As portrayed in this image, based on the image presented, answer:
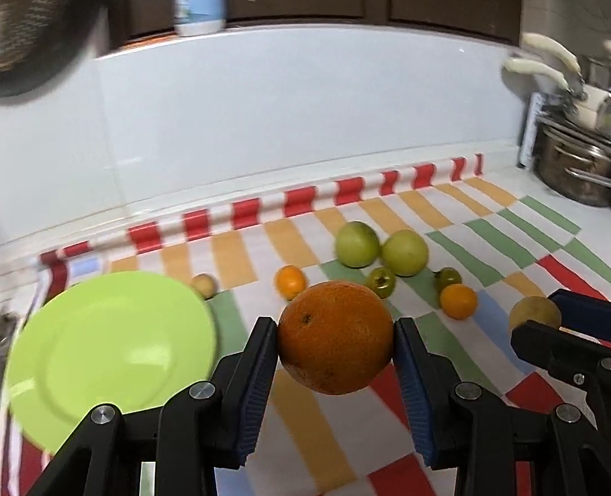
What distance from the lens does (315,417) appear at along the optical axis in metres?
0.236

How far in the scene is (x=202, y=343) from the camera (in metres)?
0.278

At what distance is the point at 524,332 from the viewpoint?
0.399 feet

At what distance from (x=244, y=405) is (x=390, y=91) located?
1.565 ft

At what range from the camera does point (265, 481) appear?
0.195 metres

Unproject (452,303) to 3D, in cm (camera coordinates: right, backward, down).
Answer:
(13.7, -29.9, 5.3)

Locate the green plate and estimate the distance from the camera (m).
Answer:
(109,354), 0.275 m

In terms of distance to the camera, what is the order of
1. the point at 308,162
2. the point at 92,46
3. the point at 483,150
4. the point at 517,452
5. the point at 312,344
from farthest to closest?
the point at 483,150, the point at 308,162, the point at 92,46, the point at 312,344, the point at 517,452

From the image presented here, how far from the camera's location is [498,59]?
0.478m

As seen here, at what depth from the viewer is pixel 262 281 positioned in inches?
14.47

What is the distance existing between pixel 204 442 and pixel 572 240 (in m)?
0.517

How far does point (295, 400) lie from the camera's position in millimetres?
249

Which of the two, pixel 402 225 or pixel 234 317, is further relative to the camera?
pixel 402 225

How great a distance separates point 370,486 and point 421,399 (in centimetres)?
16.4

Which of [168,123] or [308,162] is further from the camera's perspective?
[308,162]

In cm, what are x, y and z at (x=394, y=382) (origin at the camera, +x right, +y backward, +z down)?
(7.0, -25.6, 10.9)

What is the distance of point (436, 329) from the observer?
0.299 metres

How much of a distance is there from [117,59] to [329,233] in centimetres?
33.7
